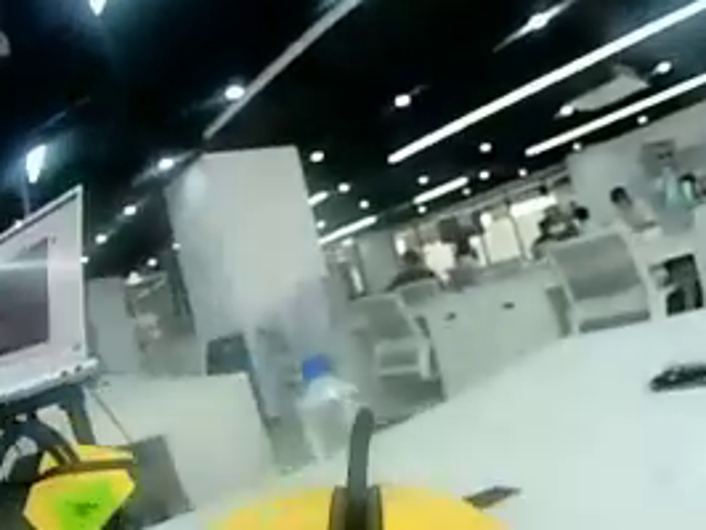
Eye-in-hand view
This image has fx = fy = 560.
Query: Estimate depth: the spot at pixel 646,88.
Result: The depth is 15.2 ft.
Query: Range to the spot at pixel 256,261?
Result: Looks like 15.6 ft.
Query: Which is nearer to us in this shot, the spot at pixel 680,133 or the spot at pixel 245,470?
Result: The spot at pixel 245,470 is nearer the lens.
